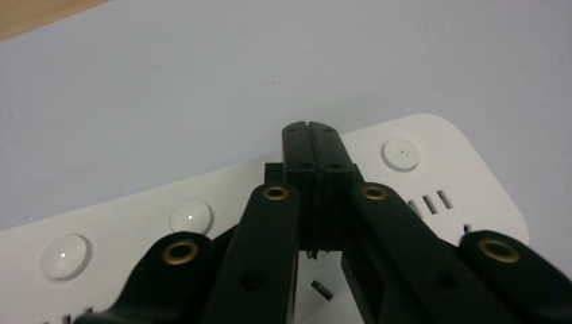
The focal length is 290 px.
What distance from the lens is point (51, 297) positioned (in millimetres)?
91

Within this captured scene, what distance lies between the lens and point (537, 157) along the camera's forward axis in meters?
0.155

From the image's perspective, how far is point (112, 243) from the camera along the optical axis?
0.326 ft

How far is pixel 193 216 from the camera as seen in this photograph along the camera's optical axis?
0.103m

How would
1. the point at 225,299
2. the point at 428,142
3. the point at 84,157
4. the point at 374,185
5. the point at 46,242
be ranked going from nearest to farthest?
the point at 225,299 < the point at 374,185 < the point at 46,242 < the point at 428,142 < the point at 84,157

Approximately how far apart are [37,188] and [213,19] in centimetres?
15.0

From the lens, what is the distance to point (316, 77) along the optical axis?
0.181 m

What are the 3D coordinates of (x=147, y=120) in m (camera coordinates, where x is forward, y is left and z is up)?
(0.163, 0.077, 0.023)

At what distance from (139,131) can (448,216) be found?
0.154 meters

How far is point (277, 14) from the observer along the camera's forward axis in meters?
0.213

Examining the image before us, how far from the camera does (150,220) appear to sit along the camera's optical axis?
4.08 inches

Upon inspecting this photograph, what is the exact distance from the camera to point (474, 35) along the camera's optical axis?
203mm

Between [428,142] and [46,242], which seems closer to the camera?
[46,242]

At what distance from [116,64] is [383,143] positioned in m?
0.170

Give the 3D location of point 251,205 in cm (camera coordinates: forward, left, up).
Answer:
(7.0, 0.8, -1.1)

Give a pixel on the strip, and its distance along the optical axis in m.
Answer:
(420, 168), 0.116 m

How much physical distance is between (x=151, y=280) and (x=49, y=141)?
0.485 ft
